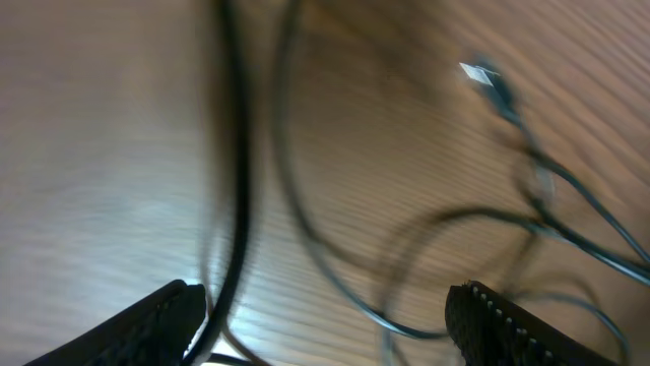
Q: How far would I have to move to get from point (578, 251) to point (85, 90) in a straight line, in centimeters?
A: 31 centimetres
Q: In this picture, how far from the camera is point (303, 337), in centimeters?
A: 19 centimetres
Q: How far does point (335, 52) lie from the point of view of this shot, in centimeters?
A: 16 centimetres
